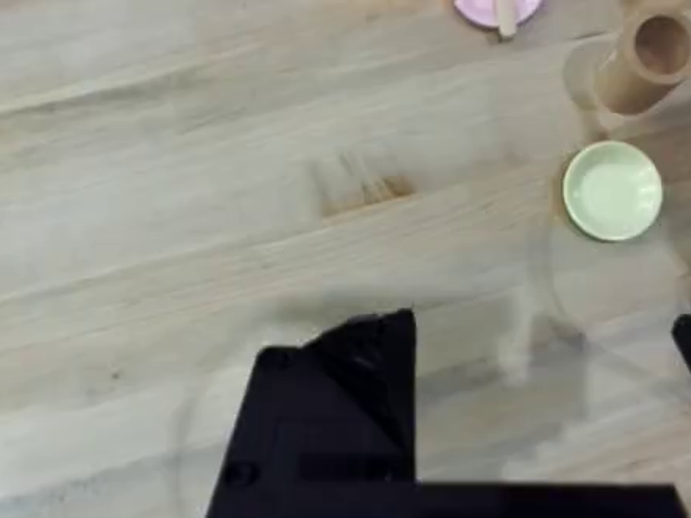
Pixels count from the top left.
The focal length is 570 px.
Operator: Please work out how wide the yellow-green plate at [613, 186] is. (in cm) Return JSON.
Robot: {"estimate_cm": 8.0}
